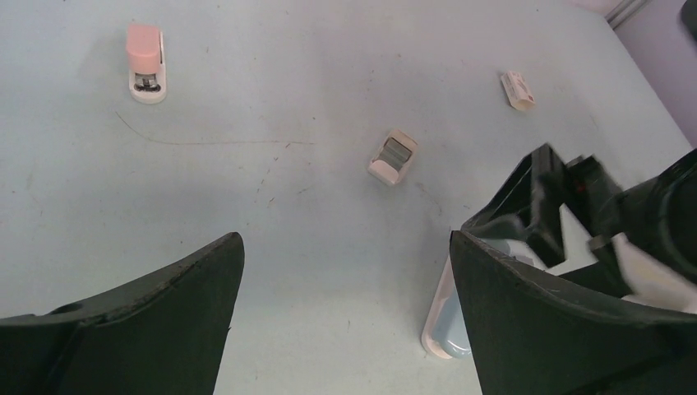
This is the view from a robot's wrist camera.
- the surface at (123,235) z distance from camera: 0.245 m
- the surface at (409,37) z distance from camera: 0.471 m
- the surface at (191,234) z distance from camera: 0.261 m
- the surface at (103,231) z distance from camera: 0.241 m
